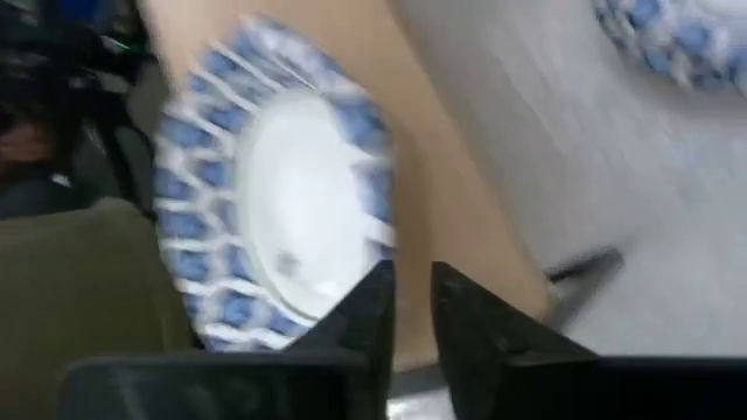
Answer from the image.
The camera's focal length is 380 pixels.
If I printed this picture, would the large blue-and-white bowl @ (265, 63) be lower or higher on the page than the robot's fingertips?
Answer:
higher
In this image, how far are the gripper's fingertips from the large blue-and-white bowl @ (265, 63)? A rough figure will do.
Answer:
132 millimetres
